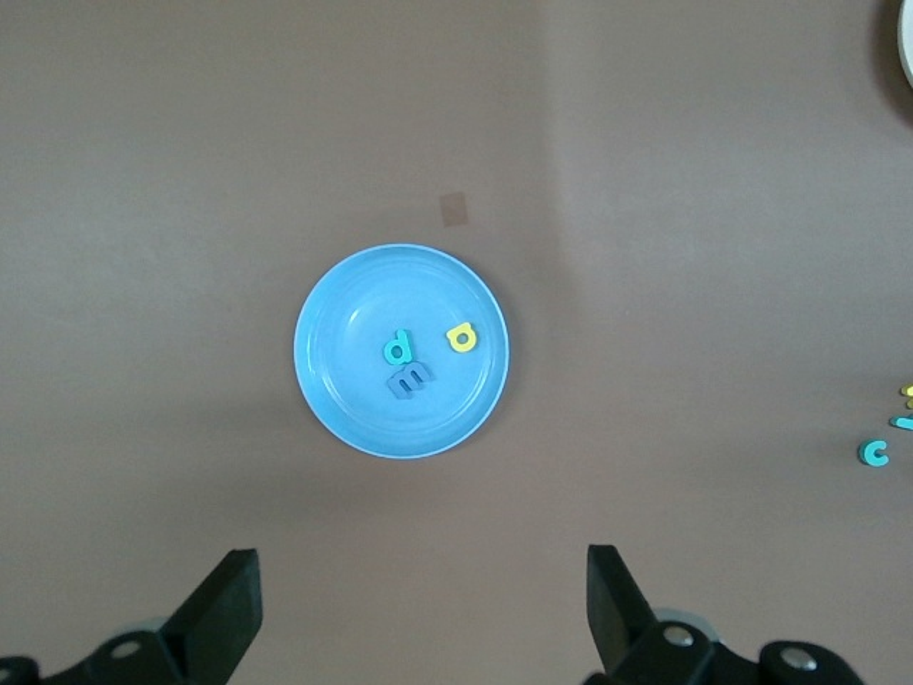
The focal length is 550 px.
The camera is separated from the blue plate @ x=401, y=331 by 52.1 cm.
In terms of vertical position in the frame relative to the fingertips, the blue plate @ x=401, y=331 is further up.
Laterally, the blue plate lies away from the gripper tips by 4.6 cm left.
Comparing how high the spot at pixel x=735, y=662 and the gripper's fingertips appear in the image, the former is lower.
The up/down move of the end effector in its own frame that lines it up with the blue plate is 4.7 cm up.
